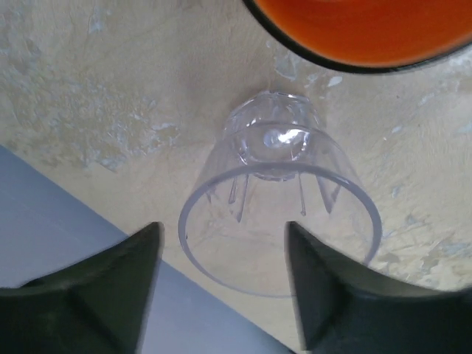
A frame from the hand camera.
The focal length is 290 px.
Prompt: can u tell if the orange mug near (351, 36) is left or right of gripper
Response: right

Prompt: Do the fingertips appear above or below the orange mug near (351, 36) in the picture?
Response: below

